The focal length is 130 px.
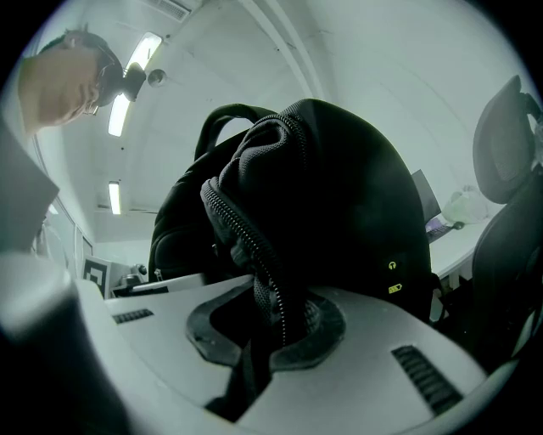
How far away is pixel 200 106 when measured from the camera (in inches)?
58.71

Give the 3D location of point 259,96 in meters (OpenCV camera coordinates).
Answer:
(-0.212, -1.977, 1.676)

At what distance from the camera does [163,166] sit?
6.571 feet

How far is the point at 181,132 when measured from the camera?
67.92 inches

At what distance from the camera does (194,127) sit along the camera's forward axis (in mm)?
1767

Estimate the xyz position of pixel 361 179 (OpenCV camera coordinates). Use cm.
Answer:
(7.2, -2.9, 8.9)

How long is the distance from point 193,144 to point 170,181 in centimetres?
95.3

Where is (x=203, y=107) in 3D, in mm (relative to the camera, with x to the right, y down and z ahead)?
(-1084, -1701, 1522)

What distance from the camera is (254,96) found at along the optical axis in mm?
1661

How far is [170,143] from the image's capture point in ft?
5.89

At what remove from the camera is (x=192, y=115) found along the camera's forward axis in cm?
155.4

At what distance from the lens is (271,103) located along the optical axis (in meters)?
1.88

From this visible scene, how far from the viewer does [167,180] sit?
2.21 metres
